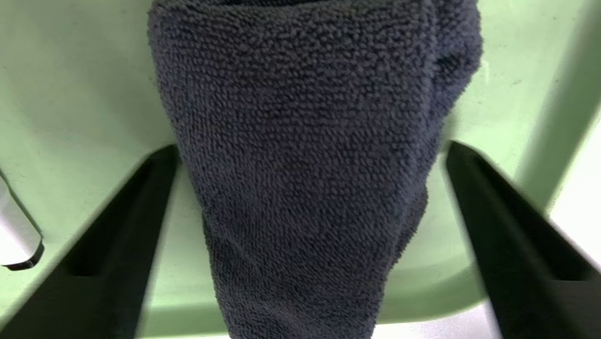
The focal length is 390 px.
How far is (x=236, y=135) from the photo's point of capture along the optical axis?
0.08m

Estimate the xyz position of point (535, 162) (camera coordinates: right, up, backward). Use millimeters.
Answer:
(78, 2, -135)

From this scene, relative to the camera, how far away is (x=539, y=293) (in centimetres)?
7.8

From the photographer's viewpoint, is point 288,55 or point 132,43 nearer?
point 288,55

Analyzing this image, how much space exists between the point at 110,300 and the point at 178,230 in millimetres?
72

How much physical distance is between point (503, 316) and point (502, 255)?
0.01 m

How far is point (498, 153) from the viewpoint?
0.13 meters

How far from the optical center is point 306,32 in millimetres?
70

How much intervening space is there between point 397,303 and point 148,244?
0.13 metres

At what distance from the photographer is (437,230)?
6.08 inches

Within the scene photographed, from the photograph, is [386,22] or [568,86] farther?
[568,86]

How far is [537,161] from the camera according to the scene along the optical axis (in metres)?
0.13

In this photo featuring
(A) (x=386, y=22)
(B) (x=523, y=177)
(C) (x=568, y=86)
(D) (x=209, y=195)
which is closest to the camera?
(A) (x=386, y=22)

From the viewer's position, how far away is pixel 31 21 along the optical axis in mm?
94

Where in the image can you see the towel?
(302,152)

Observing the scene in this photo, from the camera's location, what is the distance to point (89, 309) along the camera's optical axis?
6.8cm

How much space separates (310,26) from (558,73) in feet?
0.28

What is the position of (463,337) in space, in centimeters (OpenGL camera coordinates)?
(8.6, -8.9, -21.2)
